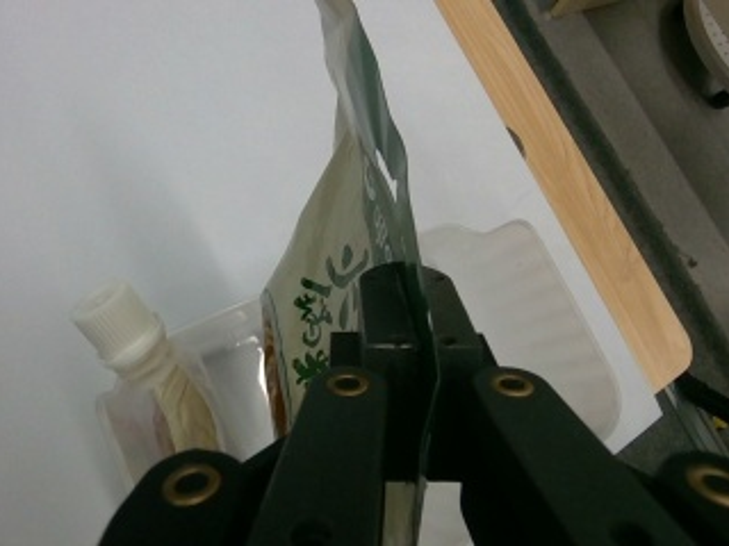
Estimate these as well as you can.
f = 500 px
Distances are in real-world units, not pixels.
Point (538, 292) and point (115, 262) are two hundred fifty millimetres apart.
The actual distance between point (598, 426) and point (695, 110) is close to one thousand six hundred forty-three millimetres.
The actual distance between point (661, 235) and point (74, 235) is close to one thousand four hundred twenty millimetres.
